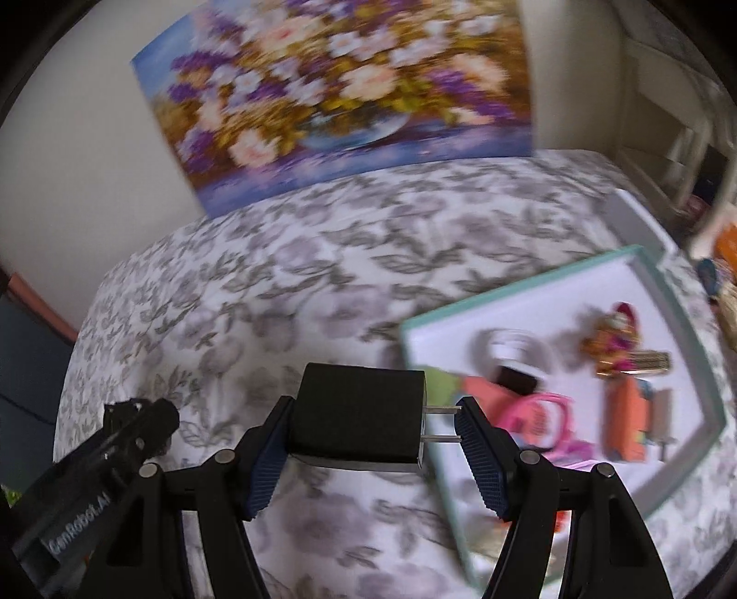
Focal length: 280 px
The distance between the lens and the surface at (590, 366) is nineteen centimetres.
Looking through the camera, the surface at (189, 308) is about thirty-four centimetres away.
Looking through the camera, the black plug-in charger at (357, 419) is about ten centimetres away.
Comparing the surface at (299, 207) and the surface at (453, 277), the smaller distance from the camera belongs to the surface at (453, 277).
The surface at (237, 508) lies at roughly six centimetres from the camera.
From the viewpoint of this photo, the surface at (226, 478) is six centimetres away.
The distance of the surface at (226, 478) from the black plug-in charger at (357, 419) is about five centimetres.
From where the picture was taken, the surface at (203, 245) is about forty-one centimetres away.
